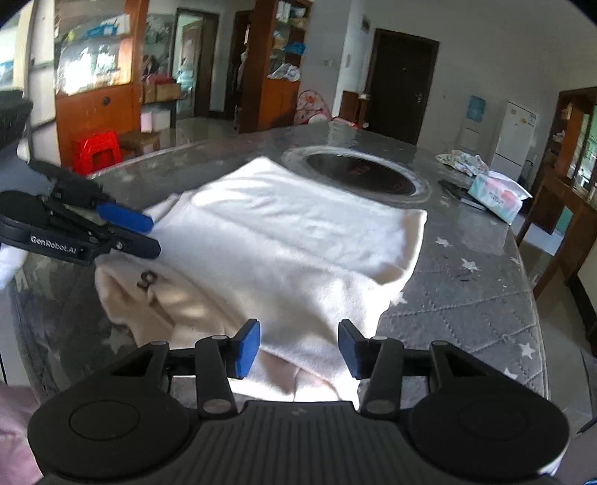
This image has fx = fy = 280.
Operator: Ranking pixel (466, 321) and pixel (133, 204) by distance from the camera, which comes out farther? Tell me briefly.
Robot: Pixel (133, 204), by depth.
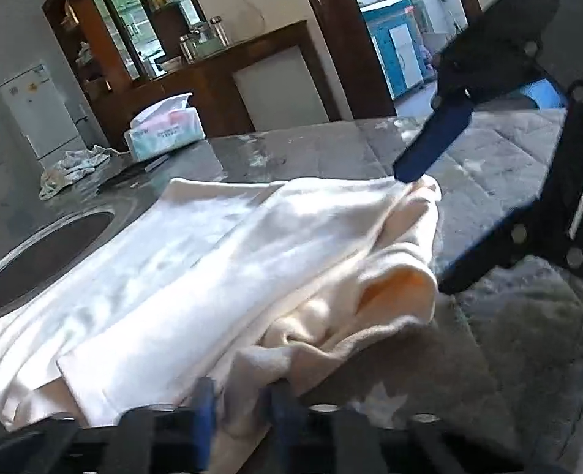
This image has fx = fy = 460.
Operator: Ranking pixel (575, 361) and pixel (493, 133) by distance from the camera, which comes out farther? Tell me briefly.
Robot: Pixel (493, 133), by depth.
